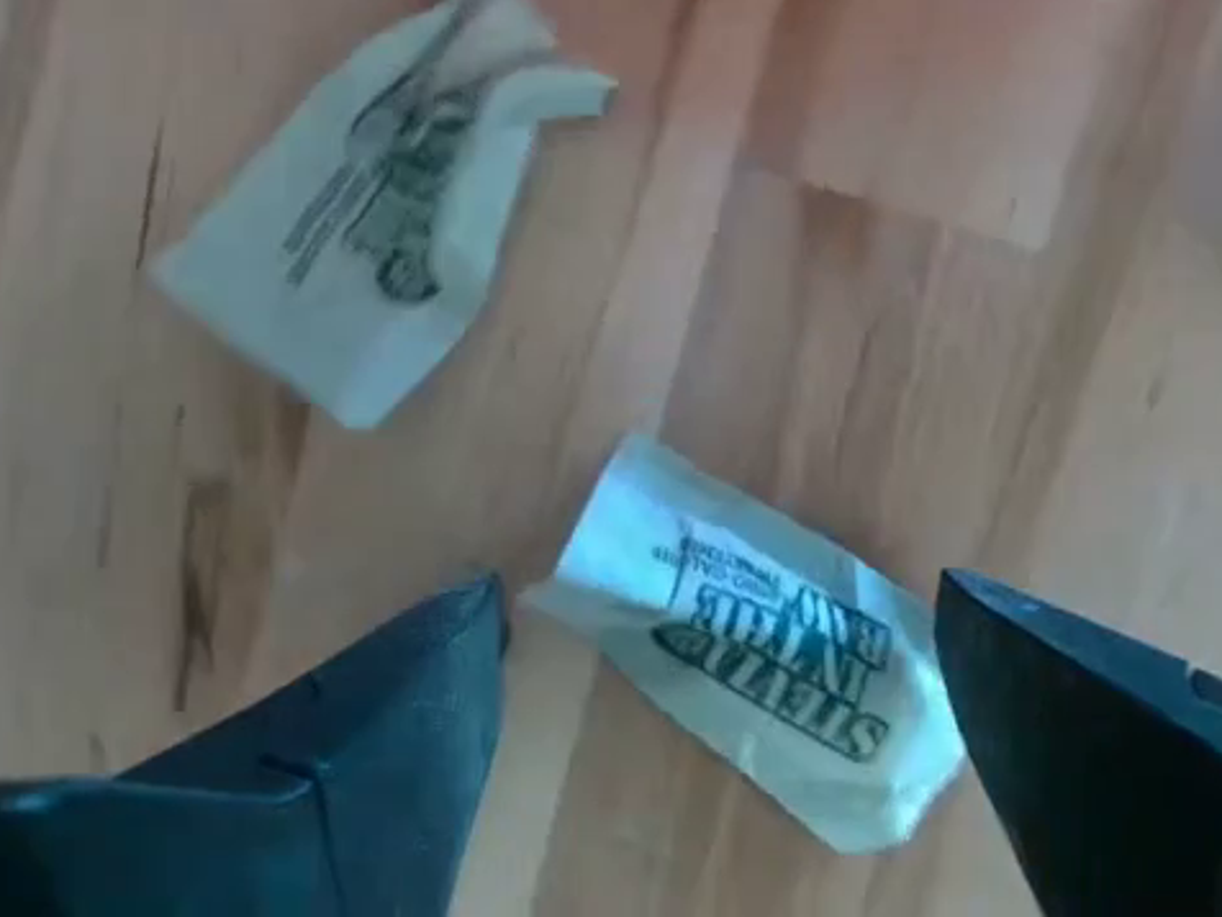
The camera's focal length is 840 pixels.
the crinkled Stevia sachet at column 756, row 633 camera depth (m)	0.10
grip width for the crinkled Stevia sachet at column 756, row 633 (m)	0.03
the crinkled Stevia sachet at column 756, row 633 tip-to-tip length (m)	0.06
